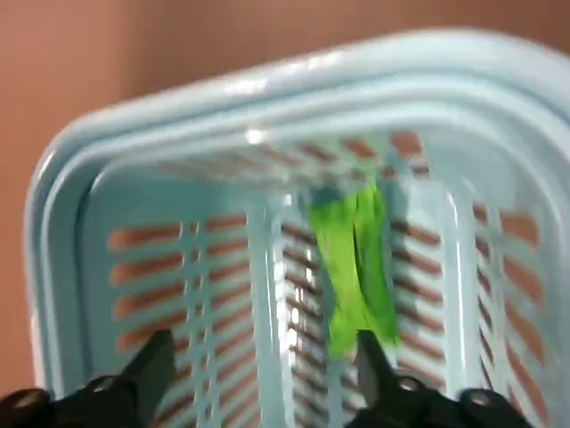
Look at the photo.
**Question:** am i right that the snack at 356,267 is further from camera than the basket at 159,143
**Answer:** yes

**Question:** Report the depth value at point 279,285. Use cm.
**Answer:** 31.3 cm

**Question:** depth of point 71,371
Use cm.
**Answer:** 17.1 cm

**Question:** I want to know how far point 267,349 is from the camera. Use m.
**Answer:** 0.311 m

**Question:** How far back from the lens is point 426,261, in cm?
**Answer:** 25.8 cm

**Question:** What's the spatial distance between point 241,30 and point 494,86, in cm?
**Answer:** 28.7 cm

